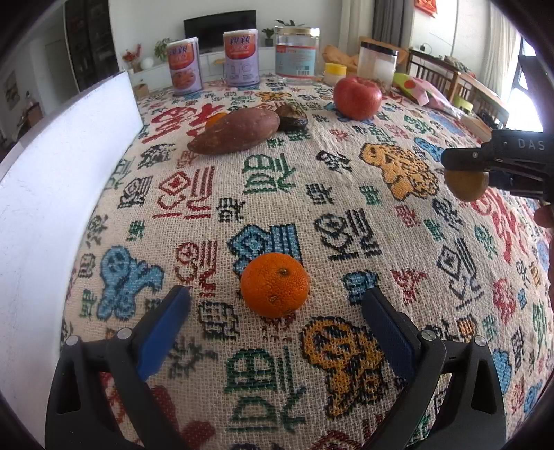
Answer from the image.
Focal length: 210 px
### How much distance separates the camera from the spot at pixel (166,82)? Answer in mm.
1929 mm

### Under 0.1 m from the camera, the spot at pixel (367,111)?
No

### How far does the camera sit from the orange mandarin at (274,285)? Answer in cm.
9.3 cm

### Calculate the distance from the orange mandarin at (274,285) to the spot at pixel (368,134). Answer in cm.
22.2 cm

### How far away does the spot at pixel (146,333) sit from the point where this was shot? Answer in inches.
2.5 in

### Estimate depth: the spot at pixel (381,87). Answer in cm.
34.2 cm

